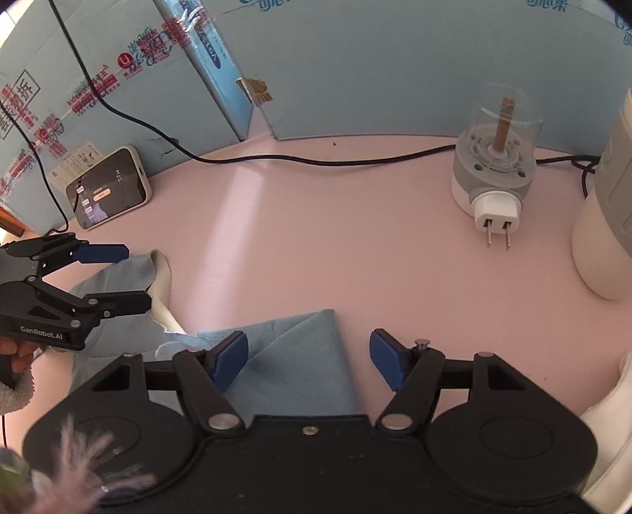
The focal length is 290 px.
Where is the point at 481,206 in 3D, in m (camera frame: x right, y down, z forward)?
(0.101, -0.036, 0.149)

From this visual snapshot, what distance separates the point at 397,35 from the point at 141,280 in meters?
0.281

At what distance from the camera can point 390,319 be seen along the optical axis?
0.166 m

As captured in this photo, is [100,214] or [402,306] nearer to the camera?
[402,306]

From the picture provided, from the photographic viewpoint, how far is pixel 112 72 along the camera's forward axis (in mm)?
178

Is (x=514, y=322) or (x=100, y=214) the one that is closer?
(x=514, y=322)

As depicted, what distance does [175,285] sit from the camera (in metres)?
0.226

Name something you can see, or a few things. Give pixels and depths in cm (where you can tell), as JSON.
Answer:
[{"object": "blue garment", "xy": [300, 363], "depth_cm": 15.9}, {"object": "cream collar", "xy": [161, 292], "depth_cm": 22.1}, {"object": "clear dome", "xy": [485, 113]}]

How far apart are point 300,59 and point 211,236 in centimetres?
16.0

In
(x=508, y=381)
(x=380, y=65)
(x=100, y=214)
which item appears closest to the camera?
(x=508, y=381)

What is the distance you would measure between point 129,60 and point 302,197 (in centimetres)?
20.7

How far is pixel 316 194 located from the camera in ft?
0.733

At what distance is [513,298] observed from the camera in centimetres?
14.7

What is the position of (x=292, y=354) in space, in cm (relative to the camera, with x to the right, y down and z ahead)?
(-1.0, 5.0, 16.2)

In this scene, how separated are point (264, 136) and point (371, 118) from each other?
11.5cm

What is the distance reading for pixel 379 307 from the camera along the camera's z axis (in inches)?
6.75

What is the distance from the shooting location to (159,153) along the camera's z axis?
28.1 cm

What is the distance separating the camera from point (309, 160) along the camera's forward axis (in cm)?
23.4
